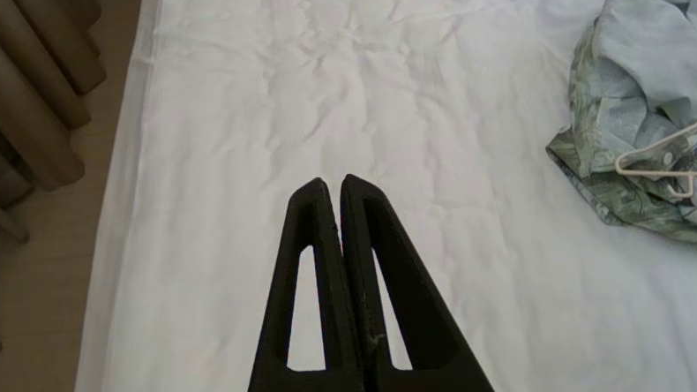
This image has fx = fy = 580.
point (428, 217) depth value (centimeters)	66.4
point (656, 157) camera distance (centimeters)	61.0
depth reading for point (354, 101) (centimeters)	77.1
